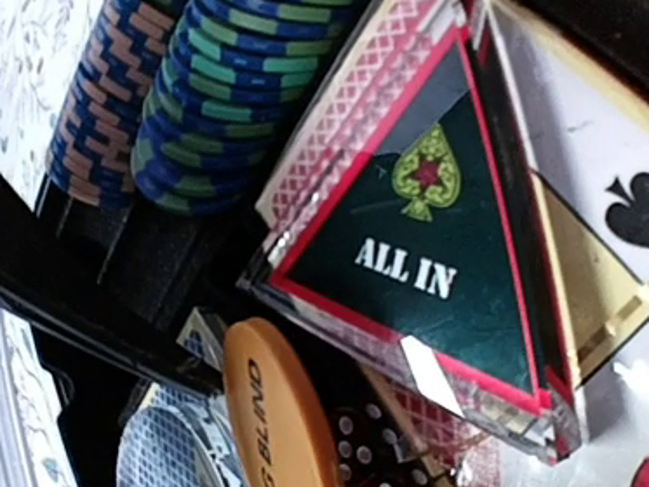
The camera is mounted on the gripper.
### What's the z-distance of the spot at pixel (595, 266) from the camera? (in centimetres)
Close to 7.2 cm.

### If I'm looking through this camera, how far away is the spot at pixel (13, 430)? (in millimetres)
About 361 mm from the camera.

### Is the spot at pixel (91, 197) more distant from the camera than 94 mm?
yes

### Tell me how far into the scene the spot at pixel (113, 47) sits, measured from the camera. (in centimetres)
Its depth is about 14.7 cm.

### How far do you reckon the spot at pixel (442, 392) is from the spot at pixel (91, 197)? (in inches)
Estimated: 5.0 in.

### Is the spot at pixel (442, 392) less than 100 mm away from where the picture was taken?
yes

